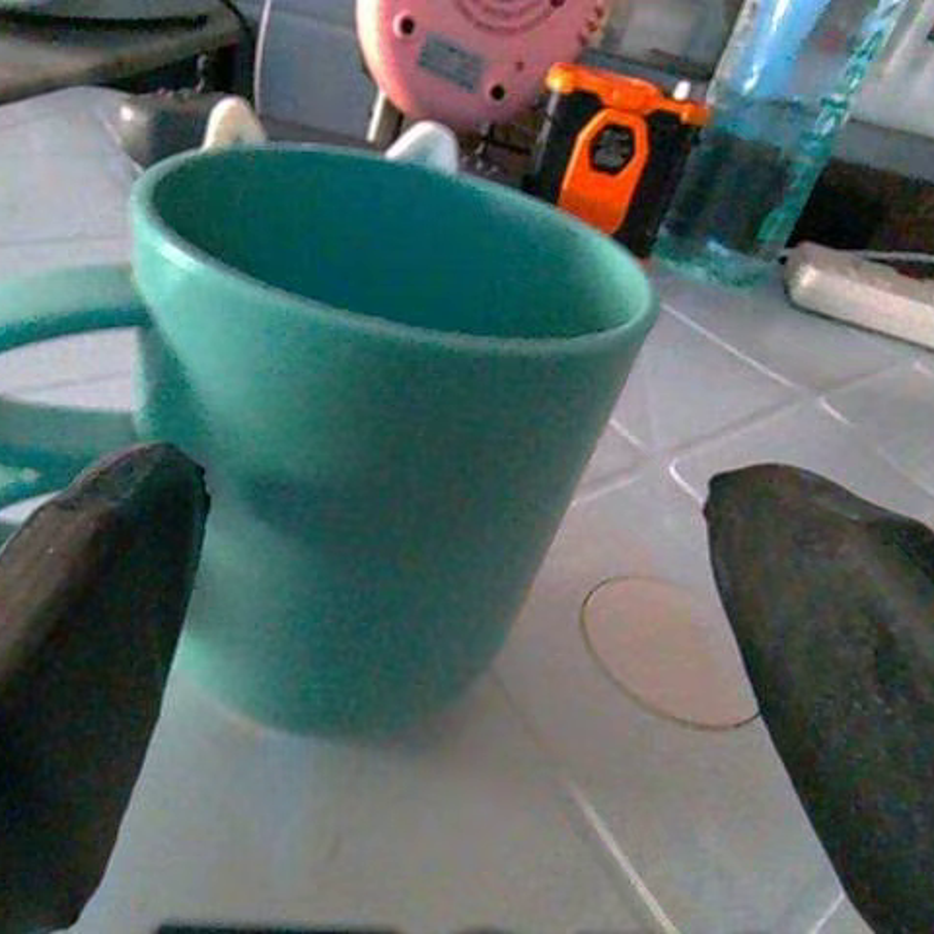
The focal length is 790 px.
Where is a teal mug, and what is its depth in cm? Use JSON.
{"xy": [380, 421], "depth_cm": 9.7}
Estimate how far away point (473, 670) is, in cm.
15.0
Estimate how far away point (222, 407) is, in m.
0.10
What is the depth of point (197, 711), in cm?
14.2
